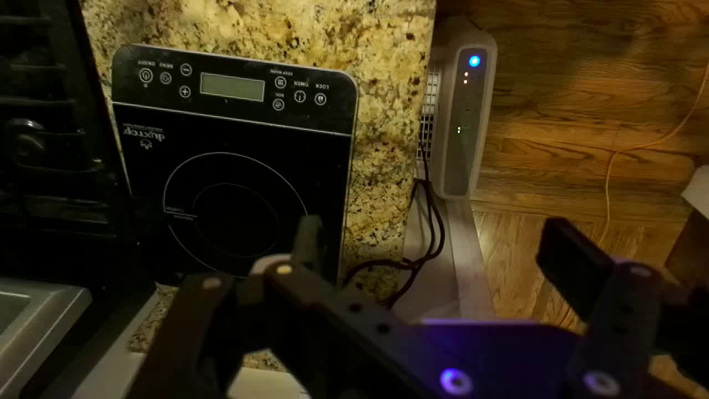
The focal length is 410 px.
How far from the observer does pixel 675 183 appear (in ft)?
4.979

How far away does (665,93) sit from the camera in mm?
1368

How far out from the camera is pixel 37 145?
1.946 ft

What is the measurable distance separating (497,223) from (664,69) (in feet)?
2.510

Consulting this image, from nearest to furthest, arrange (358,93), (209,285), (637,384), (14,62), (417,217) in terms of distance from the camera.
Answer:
(637,384) < (209,285) < (358,93) < (14,62) < (417,217)

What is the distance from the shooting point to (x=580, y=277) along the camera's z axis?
5.20 inches

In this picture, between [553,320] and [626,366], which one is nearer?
[626,366]

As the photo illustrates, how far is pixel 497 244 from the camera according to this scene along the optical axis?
1.749 m

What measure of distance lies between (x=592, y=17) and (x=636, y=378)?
4.973 feet

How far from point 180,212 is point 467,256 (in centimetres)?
62.3

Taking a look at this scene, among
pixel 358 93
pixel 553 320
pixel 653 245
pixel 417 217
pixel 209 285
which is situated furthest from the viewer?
pixel 553 320

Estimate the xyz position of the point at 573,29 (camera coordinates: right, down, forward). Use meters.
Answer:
(0.691, -0.549, 1.300)

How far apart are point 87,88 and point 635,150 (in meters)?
1.658

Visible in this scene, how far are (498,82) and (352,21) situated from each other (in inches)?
42.94

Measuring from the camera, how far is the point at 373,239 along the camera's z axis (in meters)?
0.623

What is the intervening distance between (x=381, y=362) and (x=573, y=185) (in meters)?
1.713

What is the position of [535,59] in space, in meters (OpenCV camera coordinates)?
(0.596, -0.473, 1.357)

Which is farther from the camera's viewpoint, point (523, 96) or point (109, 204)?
point (523, 96)

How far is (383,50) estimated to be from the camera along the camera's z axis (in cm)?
47.9

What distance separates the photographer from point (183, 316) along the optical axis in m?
0.095

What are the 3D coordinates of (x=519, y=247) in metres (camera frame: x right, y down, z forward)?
(0.698, 0.203, 1.744)

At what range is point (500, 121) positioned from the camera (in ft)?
4.853

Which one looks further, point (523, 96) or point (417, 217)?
point (523, 96)
